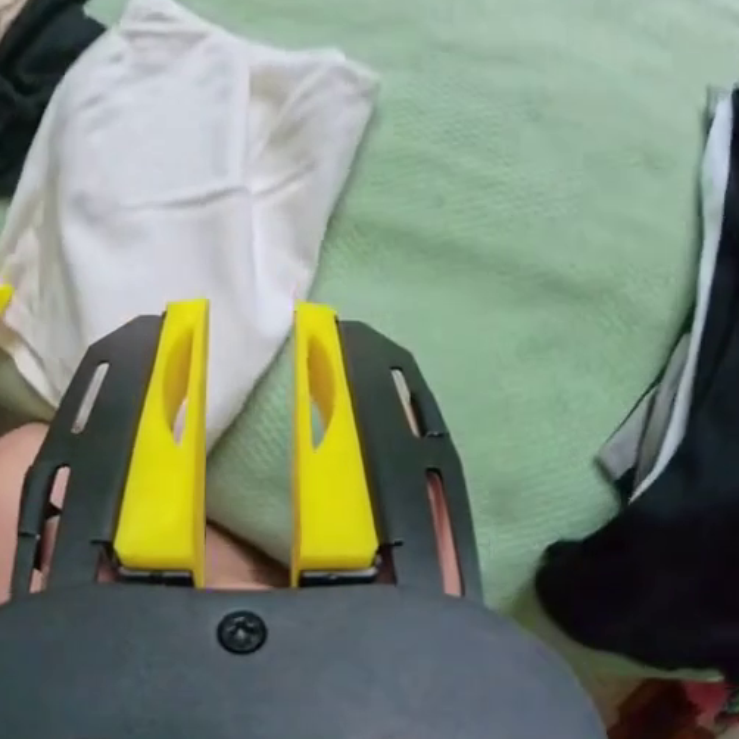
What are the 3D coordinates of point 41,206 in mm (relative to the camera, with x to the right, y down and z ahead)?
(-261, -130, 242)

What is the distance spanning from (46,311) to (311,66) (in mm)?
286

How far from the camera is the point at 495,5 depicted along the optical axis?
271 mm

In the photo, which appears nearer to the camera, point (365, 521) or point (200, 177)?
point (365, 521)

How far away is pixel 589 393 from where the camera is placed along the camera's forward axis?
0.871 feet

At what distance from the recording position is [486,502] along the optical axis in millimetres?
264

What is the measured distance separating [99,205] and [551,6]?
0.436 m

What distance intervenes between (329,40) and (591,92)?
0.219 metres

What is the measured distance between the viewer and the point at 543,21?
27.1 centimetres

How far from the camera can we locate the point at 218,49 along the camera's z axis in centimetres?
24.5

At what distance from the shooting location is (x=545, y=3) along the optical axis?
0.891 ft

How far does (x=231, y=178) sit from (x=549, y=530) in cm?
32.9

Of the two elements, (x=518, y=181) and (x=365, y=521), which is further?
(x=518, y=181)

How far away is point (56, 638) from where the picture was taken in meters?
0.037

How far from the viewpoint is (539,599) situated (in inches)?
10.33

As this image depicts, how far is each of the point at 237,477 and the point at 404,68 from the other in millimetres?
327

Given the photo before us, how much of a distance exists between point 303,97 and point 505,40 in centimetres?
18.2

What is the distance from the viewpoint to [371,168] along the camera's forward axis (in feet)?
0.869

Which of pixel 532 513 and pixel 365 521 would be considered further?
pixel 532 513

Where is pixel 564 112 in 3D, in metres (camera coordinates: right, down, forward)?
(0.163, -0.187, 0.269)

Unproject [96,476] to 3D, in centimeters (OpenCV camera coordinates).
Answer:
(-4.8, 2.1, 6.2)
